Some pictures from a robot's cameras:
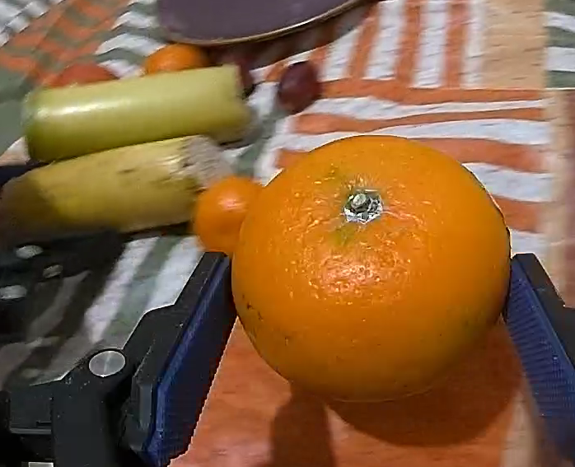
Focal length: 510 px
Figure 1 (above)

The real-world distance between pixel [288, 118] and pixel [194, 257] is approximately 79 mm.
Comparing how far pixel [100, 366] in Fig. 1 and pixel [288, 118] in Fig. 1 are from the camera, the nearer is pixel [100, 366] in Fig. 1.
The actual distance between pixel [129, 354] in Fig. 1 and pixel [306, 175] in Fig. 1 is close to 52 mm.
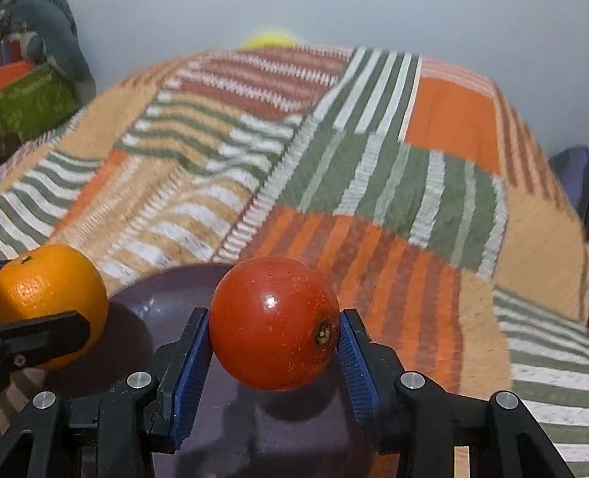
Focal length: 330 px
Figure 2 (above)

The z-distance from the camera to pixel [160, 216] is 261 mm.
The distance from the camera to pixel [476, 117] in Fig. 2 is 346 mm.
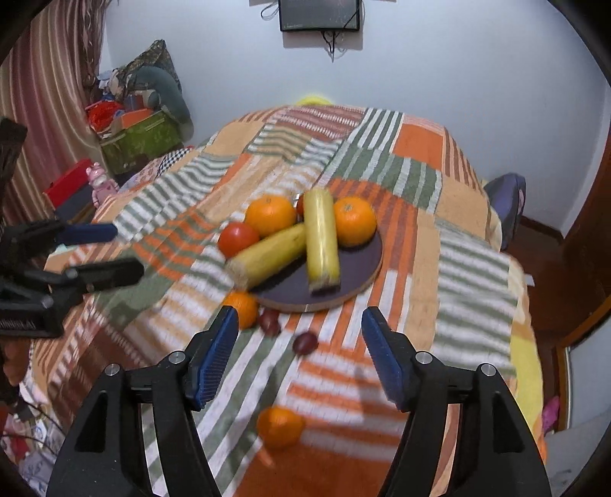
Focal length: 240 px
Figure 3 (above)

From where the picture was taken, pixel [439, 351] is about 189 mm away.
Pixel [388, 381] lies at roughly 74 mm from the camera.
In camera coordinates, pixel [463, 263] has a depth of 257 mm.
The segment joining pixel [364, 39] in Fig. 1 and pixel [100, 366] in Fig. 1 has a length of 220 mm.
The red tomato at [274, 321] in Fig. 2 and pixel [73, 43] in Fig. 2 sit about 1553 mm from each other.
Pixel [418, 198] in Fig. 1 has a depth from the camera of 99 mm.
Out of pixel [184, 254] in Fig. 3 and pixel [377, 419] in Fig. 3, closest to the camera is pixel [377, 419] in Fig. 3.
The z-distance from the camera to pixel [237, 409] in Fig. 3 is 162 mm.
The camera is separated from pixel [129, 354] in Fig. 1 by 85 mm.
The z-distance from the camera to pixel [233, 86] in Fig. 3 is 1123 mm.
